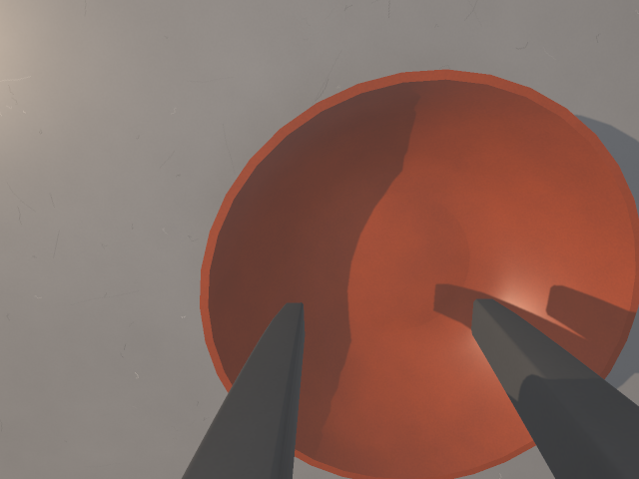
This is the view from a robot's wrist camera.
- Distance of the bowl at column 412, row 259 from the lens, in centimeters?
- Around 20.0 cm.
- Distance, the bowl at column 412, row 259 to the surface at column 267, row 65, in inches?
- Around 4.2 in.
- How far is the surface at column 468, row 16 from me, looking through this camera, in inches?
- Around 6.9 in.
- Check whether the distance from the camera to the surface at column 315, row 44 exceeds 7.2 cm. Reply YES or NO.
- YES.
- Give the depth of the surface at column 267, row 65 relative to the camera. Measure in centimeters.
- Around 17.7 cm.
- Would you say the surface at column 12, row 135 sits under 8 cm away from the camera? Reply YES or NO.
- NO.
